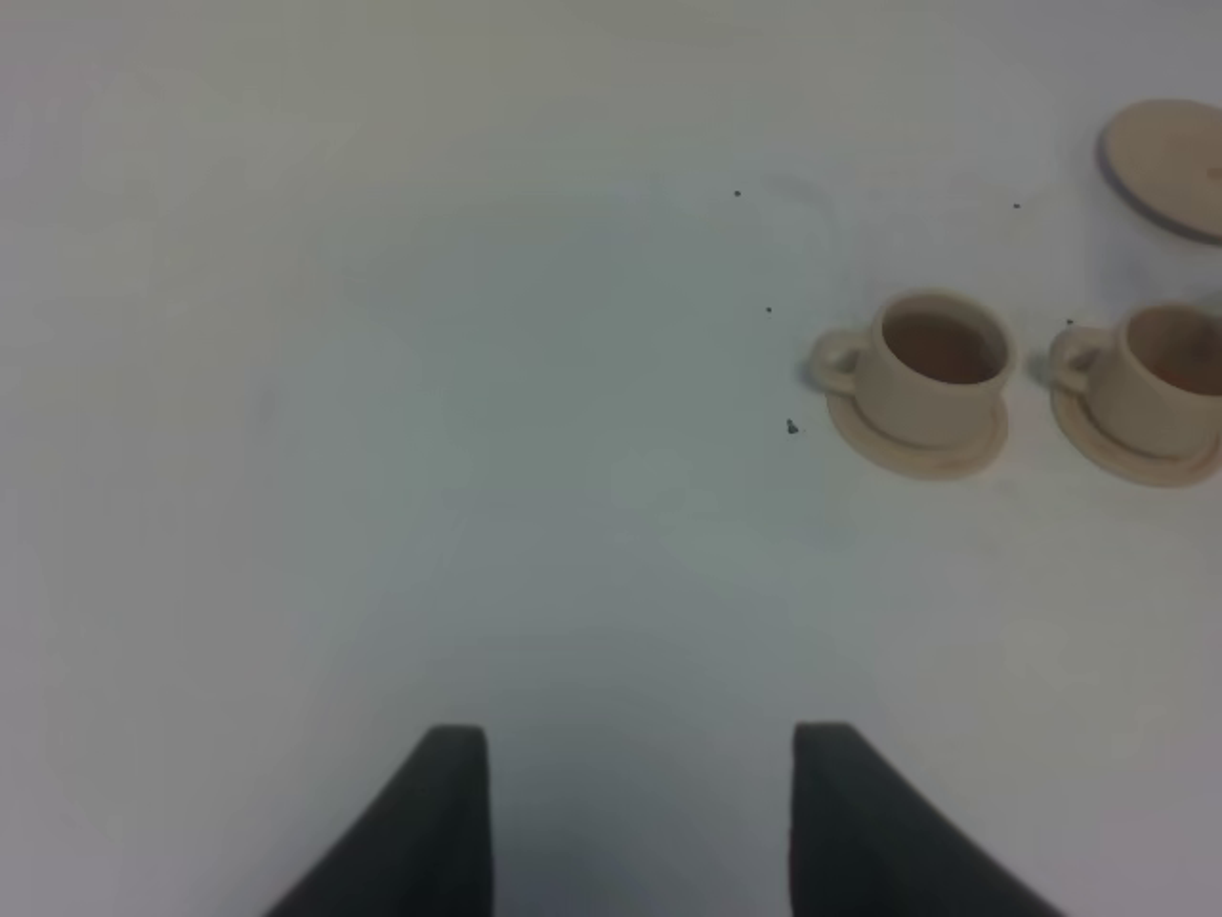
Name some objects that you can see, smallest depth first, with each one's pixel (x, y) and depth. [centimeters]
- beige cup: [1152, 383], 43.1 cm
- beige saucer: [963, 461], 46.2 cm
- beige cup: [930, 369], 47.1 cm
- beige saucer: [1068, 407], 47.7 cm
- beige saucer: [1163, 153], 60.2 cm

